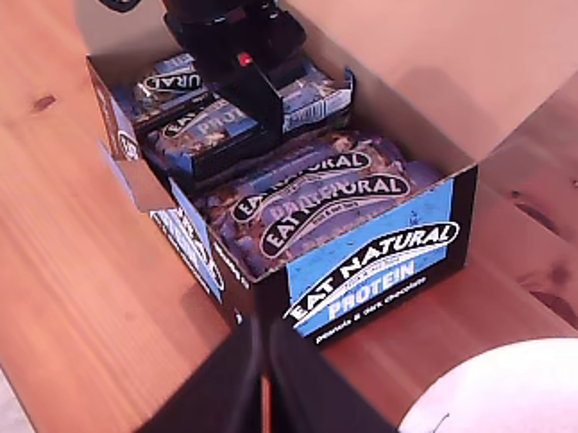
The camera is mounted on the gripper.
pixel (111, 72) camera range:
0.54 m
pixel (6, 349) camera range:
0.48 m
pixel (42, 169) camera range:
0.59 m
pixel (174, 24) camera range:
0.43 m
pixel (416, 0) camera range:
0.50 m
